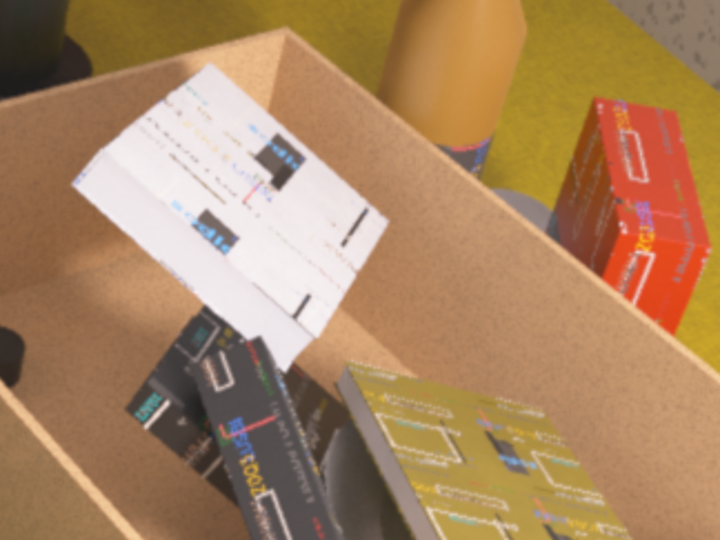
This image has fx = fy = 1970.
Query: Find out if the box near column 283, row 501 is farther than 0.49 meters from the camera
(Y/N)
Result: Y
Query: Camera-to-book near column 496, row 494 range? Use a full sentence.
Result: The estimated depth of the book near column 496, row 494 from the camera is 1.1 meters.
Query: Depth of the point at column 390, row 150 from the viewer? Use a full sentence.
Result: In this image, the depth of the point at column 390, row 150 is roughly 1.4 meters.
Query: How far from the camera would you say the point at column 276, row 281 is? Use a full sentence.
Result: The camera sees the point at column 276, row 281 at a depth of 1.1 meters.
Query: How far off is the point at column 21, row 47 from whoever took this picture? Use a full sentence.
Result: The point at column 21, row 47 lies at roughly 1.5 meters from the camera.
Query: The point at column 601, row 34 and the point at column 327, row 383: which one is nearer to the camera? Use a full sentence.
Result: Between the point at column 601, row 34 and the point at column 327, row 383, the one closer to the camera is the point at column 327, row 383.
